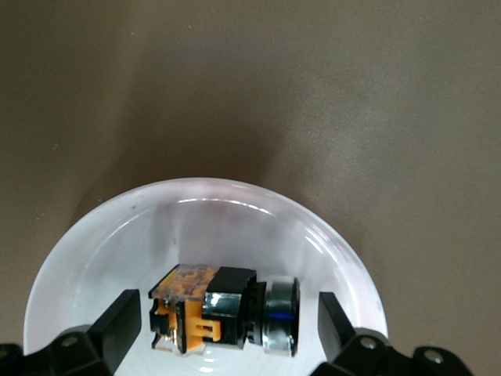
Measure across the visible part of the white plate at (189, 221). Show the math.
Real size ≈ 16.6 cm
Edge pixels: (37, 277), (369, 277)
Size in pixels = 369 − 37 = 332 px
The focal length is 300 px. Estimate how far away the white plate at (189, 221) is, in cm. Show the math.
Distance from the camera = focal length × real size / size in pixels = 300 × 16.6 / 332 = 15.0 cm
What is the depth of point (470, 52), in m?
0.147
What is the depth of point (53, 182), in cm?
16.1
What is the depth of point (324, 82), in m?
0.151
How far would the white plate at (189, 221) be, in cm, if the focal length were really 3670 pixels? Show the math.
Distance from the camera = focal length × real size / size in pixels = 3670 × 16.6 / 332 = 183.5 cm
